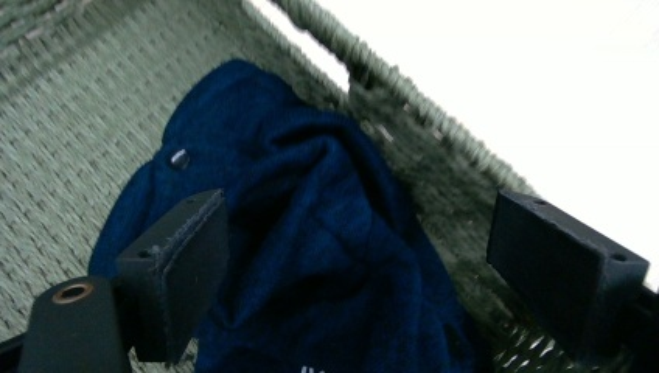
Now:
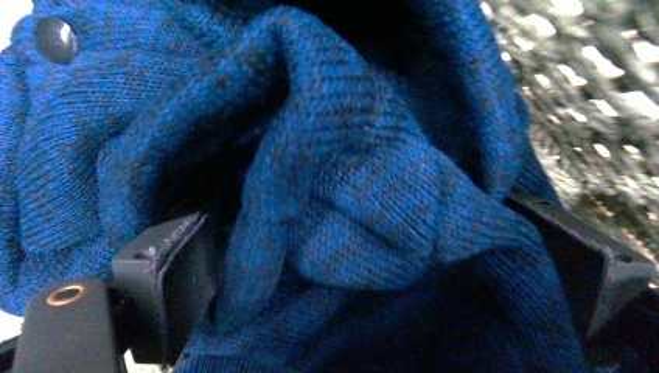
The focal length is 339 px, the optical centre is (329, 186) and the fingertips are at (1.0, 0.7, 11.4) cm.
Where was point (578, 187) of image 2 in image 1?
[454, 258]
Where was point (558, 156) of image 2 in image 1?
[441, 239]
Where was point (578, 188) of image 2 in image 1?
[454, 259]
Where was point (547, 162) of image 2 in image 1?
[437, 243]
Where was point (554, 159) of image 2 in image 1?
[439, 241]
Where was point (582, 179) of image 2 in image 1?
[454, 253]
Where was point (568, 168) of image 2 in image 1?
[447, 247]
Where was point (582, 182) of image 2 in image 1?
[456, 255]
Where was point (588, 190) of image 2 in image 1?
[460, 260]
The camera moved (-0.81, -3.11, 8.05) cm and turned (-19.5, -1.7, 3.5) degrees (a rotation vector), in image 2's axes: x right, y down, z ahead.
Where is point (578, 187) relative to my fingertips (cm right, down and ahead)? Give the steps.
Match in image 1: (454, 258)
Lens distortion: small
Corrected for the turn = (454, 258) rotated by (19.5, 1.7, -3.5) degrees = (465, 133)
Disparity in x = 465 - 578 = -113 px
Pixels from centre = 465 - 329 = 136 px
Depth = (focal length × move right - pixels from centre × move ahead) / disparity = (339 × (-0.81) - 136 × 8.05) / (-113) = (-274.59 - 1094.8) / (-113) = -1369.39 / (-113) = 12.1 cm
Right of the camera = (x - centre x) × depth / focal length = (578 - 329) × 12.1 / 339 = 8.9 cm
Down from the camera = (y - centre y) × depth / focal length = (187 - 186) × 12.1 / 339 = 0.0 cm
From the fingertips = (right, down, depth) - fingertips = (8.9, 0.0, 12.1) - (1.0, 0.7, 11.4) = (7.9, -0.7, 0.7) cm
If I closed now, would that point be between the fingertips? no
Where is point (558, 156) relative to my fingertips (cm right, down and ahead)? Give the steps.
Match in image 1: (441, 239)
Lens distortion: small
Corrected for the turn = (441, 239) rotated by (19.5, 1.7, -3.5) degrees = (453, 115)
Disparity in x = 453 - 558 = -105 px
Pixels from centre = 453 - 329 = 124 px
Depth = (focal length × move right - pixels from centre × move ahead) / disparity = (339 × (-0.81) - 124 × 8.05) / (-105) = (-274.59 - 998.2) / (-105) = -1272.79 / (-105) = 12.1 cm
Right of the camera = (x - centre x) × depth / focal length = (558 - 329) × 12.1 / 339 = 8.2 cm
Down from the camera = (y - centre y) × depth / focal length = (156 - 186) × 12.1 / 339 = -1.1 cm
From the fingertips = (right, down, depth) - fingertips = (8.2, -1.1, 12.1) - (1.0, 0.7, 11.4) = (7.2, -1.8, 0.7) cm
If I closed now, would that point be between the fingertips? no
